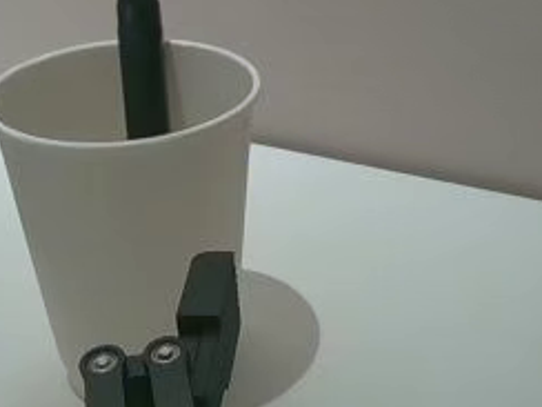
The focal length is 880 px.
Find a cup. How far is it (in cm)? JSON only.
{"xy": [121, 214], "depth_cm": 26.1}
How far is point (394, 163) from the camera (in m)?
0.48
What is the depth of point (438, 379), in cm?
32.6
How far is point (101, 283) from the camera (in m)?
0.27
